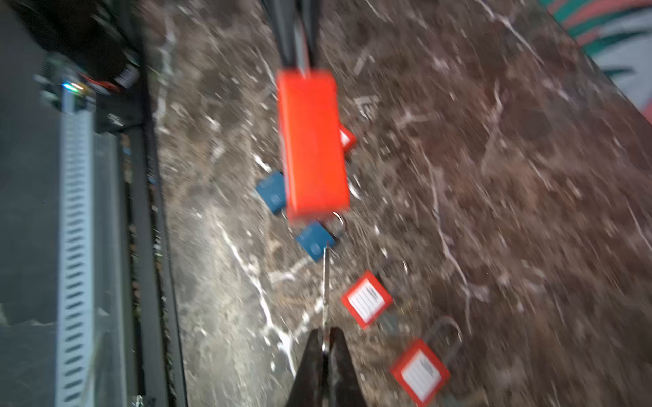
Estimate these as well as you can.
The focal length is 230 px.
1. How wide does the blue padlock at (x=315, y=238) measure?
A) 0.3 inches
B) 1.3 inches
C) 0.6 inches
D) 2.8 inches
B
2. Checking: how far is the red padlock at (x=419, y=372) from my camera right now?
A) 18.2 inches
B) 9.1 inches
B
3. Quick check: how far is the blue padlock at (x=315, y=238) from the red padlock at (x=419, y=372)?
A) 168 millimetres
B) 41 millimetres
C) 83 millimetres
A
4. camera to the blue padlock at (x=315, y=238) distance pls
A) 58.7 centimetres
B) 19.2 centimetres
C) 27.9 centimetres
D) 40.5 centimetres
C
